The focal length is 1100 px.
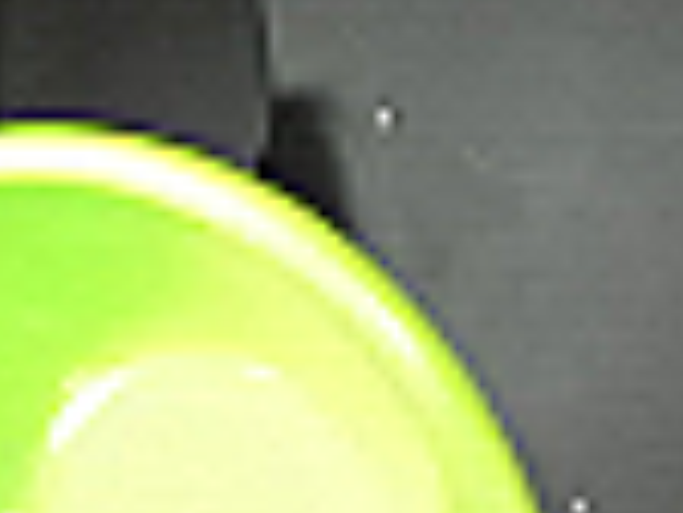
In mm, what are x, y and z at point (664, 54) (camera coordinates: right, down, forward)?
(123, -77, 416)

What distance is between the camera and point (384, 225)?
1.491 feet

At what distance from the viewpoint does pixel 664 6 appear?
416mm

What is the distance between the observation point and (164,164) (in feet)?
0.48

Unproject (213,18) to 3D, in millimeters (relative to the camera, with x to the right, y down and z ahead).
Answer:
(-61, -113, 514)

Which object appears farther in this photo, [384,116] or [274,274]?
[384,116]

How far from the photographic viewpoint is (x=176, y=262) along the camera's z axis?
0.521 feet

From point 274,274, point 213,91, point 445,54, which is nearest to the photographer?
point 274,274

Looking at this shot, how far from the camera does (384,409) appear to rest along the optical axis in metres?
0.15

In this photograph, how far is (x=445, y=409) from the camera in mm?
137

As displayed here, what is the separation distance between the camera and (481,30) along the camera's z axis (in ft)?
1.45

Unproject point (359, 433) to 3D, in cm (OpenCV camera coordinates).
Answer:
(0.3, 2.4, 15.8)

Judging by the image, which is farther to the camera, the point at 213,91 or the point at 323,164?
the point at 213,91

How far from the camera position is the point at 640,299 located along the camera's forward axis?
0.41m

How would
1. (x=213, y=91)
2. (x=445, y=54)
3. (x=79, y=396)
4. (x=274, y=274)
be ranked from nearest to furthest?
(x=274, y=274)
(x=79, y=396)
(x=445, y=54)
(x=213, y=91)

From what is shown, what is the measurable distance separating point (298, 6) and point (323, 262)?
34.4 centimetres

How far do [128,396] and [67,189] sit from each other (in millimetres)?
38

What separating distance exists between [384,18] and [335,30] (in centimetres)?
2.2

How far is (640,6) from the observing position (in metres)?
0.42

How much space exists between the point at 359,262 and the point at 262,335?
2.4 centimetres

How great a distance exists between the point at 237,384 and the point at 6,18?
46.4 centimetres

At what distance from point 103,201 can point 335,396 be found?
43mm

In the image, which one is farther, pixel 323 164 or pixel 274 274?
pixel 323 164
